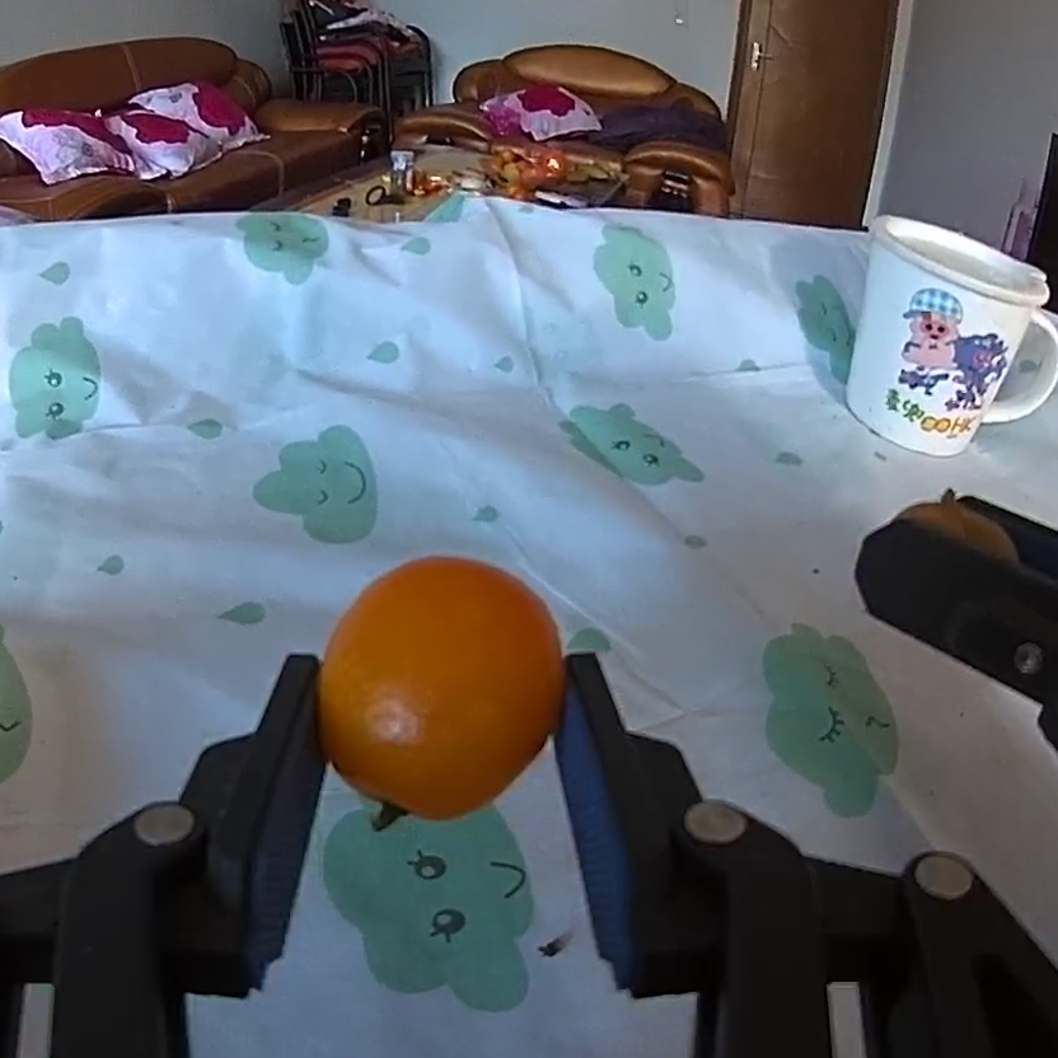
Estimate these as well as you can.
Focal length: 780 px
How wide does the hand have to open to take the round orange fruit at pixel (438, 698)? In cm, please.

3.4 cm

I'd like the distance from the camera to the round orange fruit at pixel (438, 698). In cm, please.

9.9 cm

